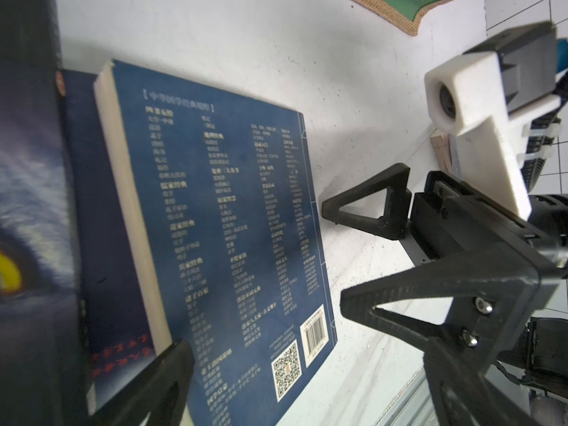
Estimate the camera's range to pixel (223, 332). About 12.3cm
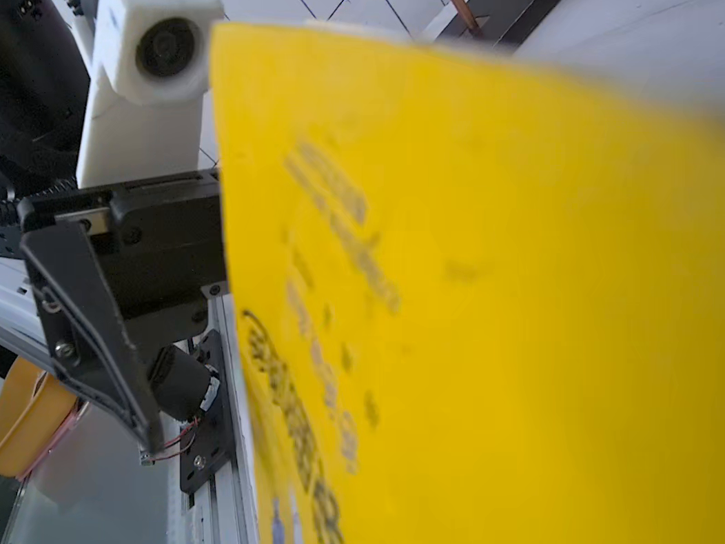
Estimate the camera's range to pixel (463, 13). About 51.4cm
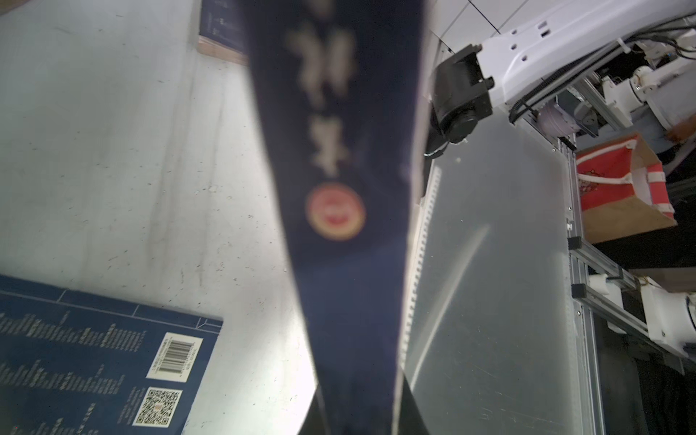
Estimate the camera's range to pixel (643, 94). About 84.7cm
